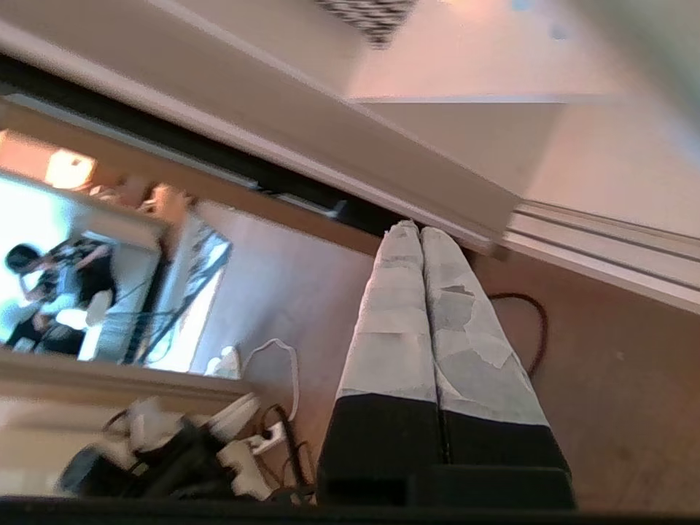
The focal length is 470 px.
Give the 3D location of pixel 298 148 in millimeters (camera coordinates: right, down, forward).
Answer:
(-85, -189, 789)

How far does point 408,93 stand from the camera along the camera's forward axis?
0.603m

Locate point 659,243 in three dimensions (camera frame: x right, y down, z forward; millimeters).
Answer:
(493, -31, 721)

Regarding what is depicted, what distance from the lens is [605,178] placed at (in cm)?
82.3

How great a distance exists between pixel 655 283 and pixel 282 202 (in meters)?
0.651

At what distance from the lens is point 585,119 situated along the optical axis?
0.886 metres

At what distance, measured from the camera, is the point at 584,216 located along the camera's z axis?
847 millimetres

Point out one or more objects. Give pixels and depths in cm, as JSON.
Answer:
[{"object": "person", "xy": [50, 284], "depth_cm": 355.5}]

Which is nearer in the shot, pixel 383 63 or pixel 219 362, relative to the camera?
pixel 383 63

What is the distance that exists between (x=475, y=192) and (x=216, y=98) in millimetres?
509

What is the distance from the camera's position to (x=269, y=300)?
2102mm

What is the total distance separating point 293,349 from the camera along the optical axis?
5.917 ft

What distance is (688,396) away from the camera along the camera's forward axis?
0.693m

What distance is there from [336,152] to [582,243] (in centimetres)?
47.4

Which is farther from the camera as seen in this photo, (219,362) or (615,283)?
(219,362)

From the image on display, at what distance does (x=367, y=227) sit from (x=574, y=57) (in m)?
0.693

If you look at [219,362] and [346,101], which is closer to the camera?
[346,101]

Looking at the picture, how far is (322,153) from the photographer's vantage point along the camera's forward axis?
0.807 metres
